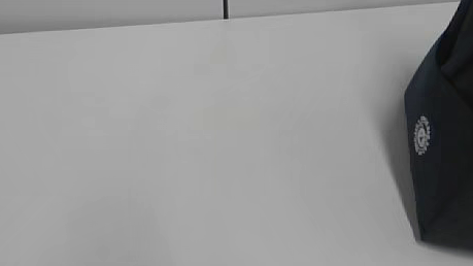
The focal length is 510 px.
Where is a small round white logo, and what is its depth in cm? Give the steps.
Position in the image: (424, 134)
Edge pixels: (421, 115), (421, 155)
Apparent size = 155 - 115 = 40 px
Physical size: about 3.4 cm
Distance = focal length * physical size / apparent size = 510 * 3.4 / 40 = 43.4 cm
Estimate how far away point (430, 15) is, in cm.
68.4
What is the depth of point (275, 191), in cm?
46.4
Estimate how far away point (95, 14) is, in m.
0.683
